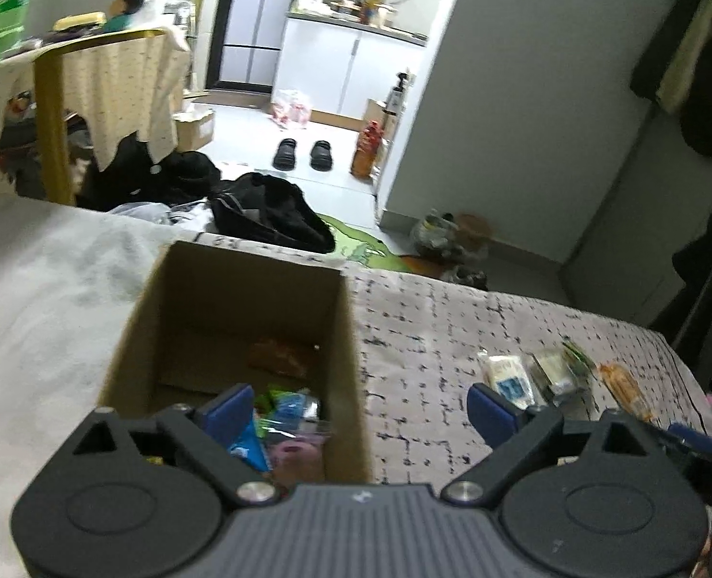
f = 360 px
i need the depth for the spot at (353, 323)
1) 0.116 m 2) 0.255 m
2
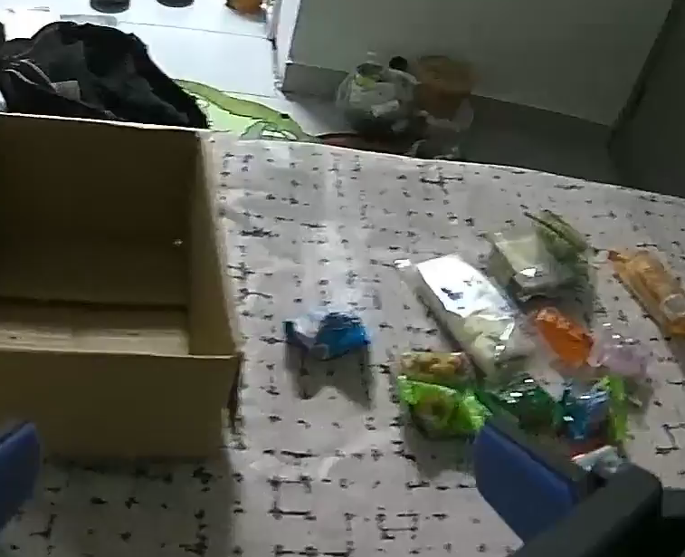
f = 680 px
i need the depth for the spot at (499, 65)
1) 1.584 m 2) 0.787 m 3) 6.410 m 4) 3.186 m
1
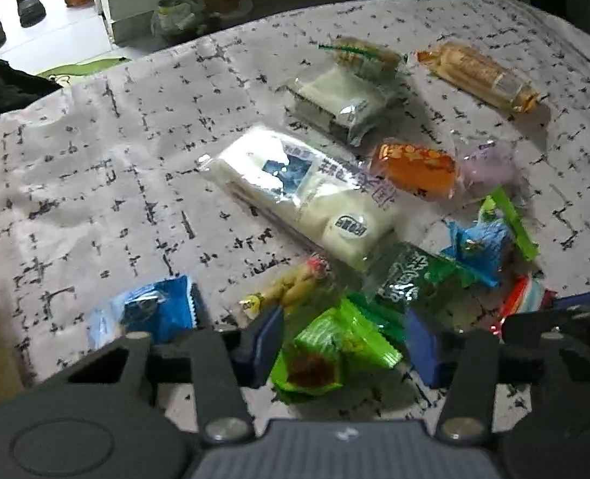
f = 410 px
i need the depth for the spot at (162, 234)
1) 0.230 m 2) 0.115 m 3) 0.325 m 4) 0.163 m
1
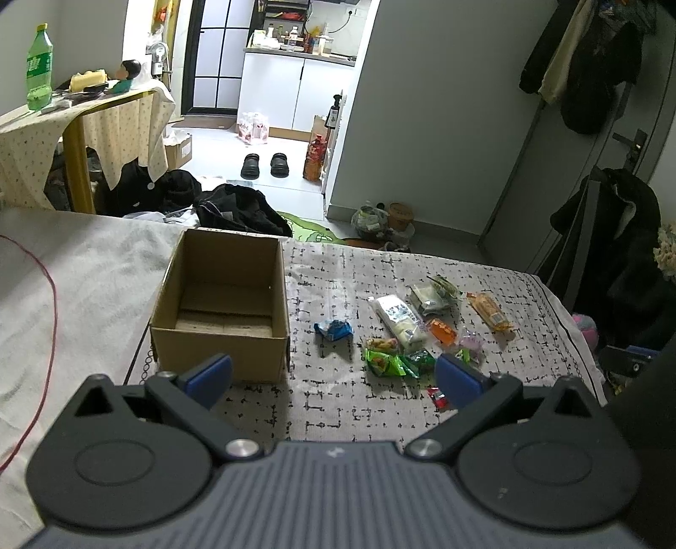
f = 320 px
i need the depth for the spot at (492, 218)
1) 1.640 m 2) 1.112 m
1
